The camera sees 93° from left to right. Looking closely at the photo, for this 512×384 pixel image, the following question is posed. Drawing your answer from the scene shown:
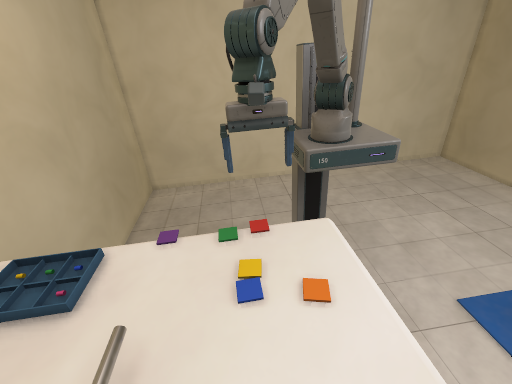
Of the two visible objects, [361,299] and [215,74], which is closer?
[361,299]

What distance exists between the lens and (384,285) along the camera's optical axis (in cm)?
147.2

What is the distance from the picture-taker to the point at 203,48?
2.22 m

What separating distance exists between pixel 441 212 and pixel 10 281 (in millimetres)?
2594

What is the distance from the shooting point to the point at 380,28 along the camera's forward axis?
7.641 feet

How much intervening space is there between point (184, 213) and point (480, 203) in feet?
8.73

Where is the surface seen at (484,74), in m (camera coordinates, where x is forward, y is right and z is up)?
(2.450, 2.294, 1.180)

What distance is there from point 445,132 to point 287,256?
3.42 meters

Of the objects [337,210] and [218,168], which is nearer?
[337,210]

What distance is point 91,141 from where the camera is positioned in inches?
66.63

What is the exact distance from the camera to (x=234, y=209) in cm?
233.2

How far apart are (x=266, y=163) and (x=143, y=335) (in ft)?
8.35

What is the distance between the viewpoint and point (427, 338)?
1.19m

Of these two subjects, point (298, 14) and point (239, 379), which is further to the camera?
point (298, 14)

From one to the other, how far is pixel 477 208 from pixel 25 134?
314.3 cm

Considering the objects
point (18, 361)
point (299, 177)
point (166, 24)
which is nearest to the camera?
point (18, 361)

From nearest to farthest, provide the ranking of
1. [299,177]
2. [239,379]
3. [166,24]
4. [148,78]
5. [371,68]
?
[239,379]
[299,177]
[166,24]
[148,78]
[371,68]

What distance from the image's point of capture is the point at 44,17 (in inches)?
54.24

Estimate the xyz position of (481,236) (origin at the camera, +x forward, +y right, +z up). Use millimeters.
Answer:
(1781, 1645, -325)

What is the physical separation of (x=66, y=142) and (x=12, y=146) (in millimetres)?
371

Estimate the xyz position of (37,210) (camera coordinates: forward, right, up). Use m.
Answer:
(1.166, -1.044, -0.088)

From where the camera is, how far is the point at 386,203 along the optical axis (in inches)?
88.25

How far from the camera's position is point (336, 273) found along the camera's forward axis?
1.467 feet
